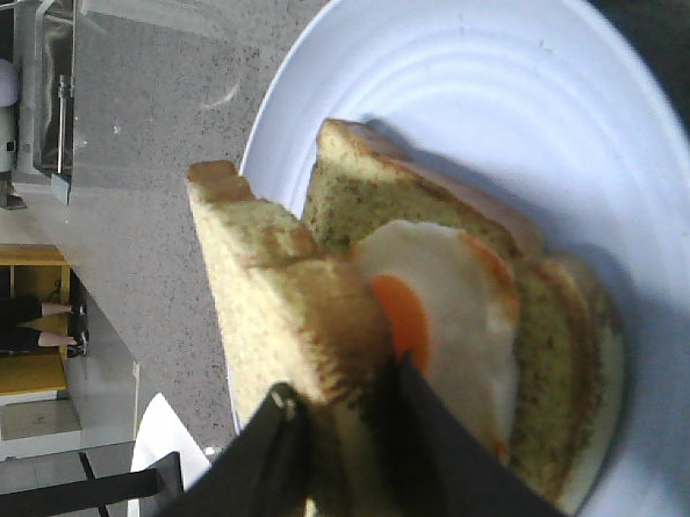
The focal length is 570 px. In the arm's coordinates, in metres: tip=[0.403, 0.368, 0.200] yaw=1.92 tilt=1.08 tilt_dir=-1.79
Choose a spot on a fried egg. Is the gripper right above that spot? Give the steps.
Fried egg: at (435, 320)
Going straight down, the gripper lands at: (508, 406)
Gap right in the picture ≈ -0.010 m
Gap up in the picture ≈ 0.021 m
Picture right, in the arm's axes = (cos(yaw), sin(yaw)) = (cos(1.92), sin(1.92)) = (-0.342, 0.940)
Picture up, in the arm's axes = (-sin(yaw), cos(yaw)) = (-0.940, -0.342)
Move = gap right × picture right + gap up × picture up = -0.010 × (-0.342, 0.940) + 0.021 × (-0.940, -0.342) = (-0.016, -0.017) m
Goal = tip + move = (0.403, 0.368) + (-0.016, -0.017) = (0.387, 0.351) m
Length of the move = √((-0.016)² + (-0.017)²) = 0.023 m
Lined up (within 0.02 m)? 0.023 ≥ 0.02, so no
